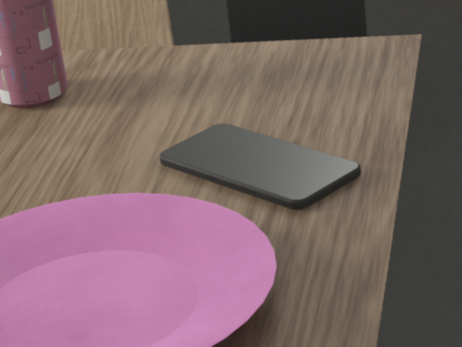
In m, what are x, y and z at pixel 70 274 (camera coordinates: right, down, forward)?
(-0.112, 0.070, 0.983)

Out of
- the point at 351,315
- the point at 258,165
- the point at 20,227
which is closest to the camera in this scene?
the point at 351,315

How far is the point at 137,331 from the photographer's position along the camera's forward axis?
905 millimetres

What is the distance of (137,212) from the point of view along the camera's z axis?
1.030 meters

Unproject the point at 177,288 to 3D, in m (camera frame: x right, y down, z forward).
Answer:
(-0.036, 0.077, 0.949)

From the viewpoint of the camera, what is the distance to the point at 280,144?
112.7 centimetres

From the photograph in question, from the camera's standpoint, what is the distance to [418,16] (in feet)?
12.315

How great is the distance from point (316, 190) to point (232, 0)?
172.7cm

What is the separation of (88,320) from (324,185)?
0.737 ft

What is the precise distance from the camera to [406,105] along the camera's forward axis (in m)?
1.186

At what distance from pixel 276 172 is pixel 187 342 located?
9.60 inches

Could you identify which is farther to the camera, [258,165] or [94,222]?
[258,165]

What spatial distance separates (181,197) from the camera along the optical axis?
3.379ft

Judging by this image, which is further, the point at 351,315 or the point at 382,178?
the point at 382,178

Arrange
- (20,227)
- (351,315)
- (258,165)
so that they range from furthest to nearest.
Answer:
(258,165), (20,227), (351,315)

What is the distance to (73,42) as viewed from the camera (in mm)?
1427

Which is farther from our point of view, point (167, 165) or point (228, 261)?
point (167, 165)

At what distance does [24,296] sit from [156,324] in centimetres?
10.7

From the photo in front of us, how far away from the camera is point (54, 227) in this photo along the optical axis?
1.028 m

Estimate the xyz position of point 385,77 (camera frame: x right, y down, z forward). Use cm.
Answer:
(13.6, -8.4, 124.7)

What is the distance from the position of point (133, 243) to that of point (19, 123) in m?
0.282

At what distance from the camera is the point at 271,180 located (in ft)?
3.510

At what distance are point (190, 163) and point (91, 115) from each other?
16.6 cm
